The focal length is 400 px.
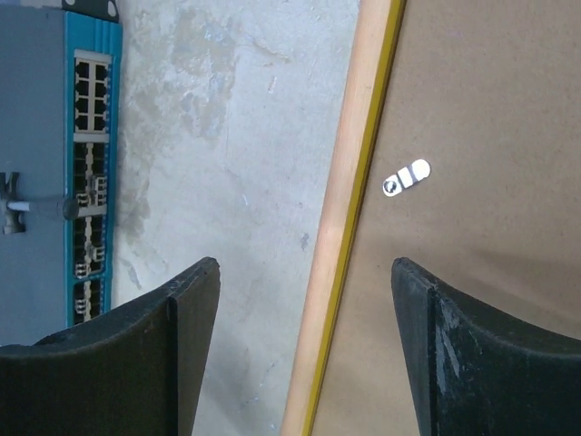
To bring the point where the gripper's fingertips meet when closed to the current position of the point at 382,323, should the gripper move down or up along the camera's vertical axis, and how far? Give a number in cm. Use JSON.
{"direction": "down", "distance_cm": 3.6}

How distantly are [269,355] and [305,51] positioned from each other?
0.19 metres

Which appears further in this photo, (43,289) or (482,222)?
(43,289)

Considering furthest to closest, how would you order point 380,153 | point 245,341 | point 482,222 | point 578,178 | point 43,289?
point 43,289 > point 245,341 > point 380,153 > point 482,222 > point 578,178

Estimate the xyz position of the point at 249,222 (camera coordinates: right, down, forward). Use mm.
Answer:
(-26, 3, 257)

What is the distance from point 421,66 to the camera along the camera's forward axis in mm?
171

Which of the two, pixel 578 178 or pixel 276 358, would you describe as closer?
pixel 578 178

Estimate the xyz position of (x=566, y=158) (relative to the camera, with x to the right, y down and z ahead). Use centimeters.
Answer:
(10.1, -2.2, 13.9)

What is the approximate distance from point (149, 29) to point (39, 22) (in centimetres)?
10.4

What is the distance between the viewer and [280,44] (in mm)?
223

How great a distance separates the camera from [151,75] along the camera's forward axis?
31.2 centimetres

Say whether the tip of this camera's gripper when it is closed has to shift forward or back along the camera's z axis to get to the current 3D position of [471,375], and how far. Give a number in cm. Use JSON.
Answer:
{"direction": "back", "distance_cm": 7.4}

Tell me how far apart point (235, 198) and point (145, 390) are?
0.613 ft

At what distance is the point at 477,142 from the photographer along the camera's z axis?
0.521 feet

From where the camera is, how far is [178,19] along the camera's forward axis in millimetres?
281

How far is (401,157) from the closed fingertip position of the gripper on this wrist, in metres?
0.07

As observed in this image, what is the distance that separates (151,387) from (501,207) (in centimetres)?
14.1

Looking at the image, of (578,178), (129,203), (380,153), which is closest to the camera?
(578,178)

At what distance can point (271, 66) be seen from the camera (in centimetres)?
22.9

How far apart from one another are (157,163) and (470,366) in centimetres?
29.2

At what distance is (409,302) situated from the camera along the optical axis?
0.12 m

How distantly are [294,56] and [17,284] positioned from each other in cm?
44.7

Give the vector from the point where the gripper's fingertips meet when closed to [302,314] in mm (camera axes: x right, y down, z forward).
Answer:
(1, 38, 78)

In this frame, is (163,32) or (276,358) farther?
(163,32)

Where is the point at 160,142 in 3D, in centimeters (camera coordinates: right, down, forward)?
(-10.2, -5.9, 31.4)

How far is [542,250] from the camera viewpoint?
5.79 inches

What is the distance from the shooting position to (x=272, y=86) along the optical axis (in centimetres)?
23.1
